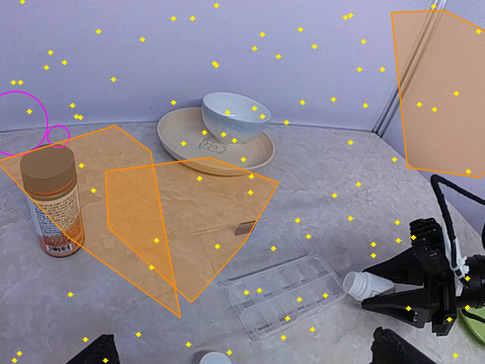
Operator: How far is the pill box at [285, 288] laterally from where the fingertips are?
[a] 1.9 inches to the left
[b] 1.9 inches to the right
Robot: b
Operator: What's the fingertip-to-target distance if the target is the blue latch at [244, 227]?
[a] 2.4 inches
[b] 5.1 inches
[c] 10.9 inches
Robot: c
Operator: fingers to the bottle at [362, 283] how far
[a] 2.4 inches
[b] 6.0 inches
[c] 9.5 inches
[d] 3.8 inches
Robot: c
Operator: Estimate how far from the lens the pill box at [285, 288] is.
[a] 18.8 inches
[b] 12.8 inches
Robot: b
